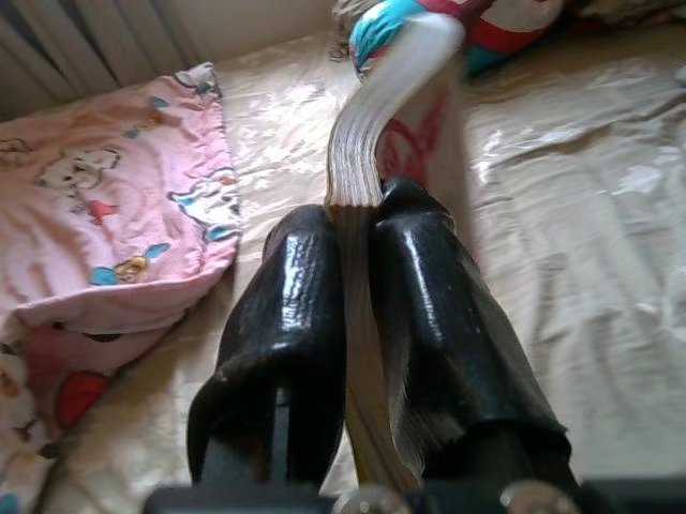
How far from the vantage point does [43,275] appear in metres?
0.670

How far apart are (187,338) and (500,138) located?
2.006 ft

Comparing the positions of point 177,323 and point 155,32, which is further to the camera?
point 155,32

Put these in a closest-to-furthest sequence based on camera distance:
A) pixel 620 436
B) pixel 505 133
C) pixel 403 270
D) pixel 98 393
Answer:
pixel 403 270 → pixel 620 436 → pixel 98 393 → pixel 505 133

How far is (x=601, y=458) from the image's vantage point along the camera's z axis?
37.3 cm

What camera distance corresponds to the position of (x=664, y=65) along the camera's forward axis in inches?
31.80

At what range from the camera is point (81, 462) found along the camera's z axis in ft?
1.499

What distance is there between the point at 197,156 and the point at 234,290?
38.4cm

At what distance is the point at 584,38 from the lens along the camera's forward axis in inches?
36.44

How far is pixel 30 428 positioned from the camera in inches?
17.15

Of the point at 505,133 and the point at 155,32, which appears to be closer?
the point at 505,133

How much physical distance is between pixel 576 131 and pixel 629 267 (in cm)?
31.9

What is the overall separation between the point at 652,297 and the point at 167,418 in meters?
0.560

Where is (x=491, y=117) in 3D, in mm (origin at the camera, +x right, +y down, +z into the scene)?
(291, -259, 806)

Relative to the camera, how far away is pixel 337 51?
116.7 centimetres

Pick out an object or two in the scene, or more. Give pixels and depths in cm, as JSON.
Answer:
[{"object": "thin book", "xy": [381, 108], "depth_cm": 10.0}]

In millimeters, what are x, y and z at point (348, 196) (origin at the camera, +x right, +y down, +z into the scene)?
(2, -10, 79)

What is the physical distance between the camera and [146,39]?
1.224 meters
